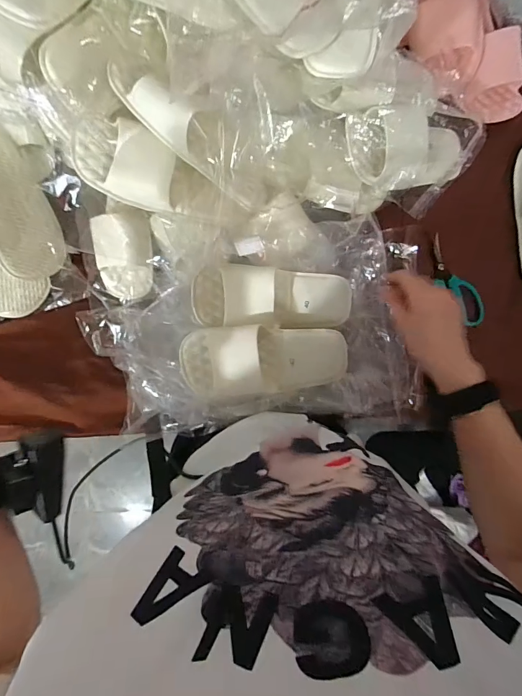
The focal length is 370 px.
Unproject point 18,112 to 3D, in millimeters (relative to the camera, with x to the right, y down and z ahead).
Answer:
(-337, -327, 514)

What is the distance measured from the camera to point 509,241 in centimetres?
61.3

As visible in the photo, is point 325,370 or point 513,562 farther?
point 325,370

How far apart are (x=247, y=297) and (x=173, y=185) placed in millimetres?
184

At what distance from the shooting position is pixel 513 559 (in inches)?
14.02

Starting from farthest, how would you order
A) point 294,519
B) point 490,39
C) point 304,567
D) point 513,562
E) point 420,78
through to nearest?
point 490,39, point 420,78, point 513,562, point 294,519, point 304,567

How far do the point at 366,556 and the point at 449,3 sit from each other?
707 millimetres

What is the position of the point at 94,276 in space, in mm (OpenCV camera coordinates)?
(-259, -111, 576)

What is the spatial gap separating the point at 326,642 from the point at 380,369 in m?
0.409

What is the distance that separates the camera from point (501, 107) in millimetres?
586

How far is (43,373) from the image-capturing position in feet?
1.860

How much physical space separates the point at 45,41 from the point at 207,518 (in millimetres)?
533

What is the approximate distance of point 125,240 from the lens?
51.6 cm

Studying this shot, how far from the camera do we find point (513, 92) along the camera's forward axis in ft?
1.910

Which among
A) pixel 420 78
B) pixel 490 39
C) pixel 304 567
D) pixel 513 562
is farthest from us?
pixel 490 39

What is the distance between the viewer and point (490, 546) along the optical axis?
38.1 cm

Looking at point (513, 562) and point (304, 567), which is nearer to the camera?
point (304, 567)

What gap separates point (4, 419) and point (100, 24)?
54.2 cm

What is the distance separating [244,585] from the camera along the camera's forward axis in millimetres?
232

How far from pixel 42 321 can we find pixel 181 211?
0.912ft

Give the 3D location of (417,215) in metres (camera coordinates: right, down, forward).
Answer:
(0.223, -0.188, 0.527)

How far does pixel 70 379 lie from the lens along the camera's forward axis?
1.913ft
